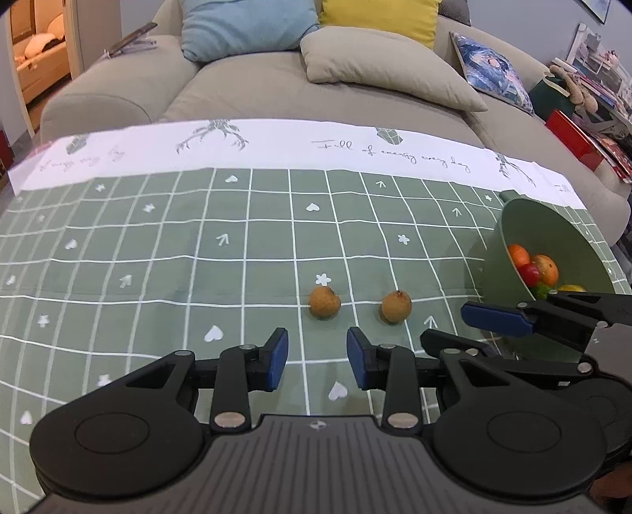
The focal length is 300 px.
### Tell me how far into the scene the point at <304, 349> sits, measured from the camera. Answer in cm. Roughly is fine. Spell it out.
Twenty-three centimetres.

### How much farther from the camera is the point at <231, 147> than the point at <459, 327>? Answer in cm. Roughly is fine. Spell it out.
Thirteen centimetres.

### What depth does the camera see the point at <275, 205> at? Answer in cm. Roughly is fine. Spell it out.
Thirty-two centimetres.

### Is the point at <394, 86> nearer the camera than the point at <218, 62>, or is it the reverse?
The point at <394, 86>.

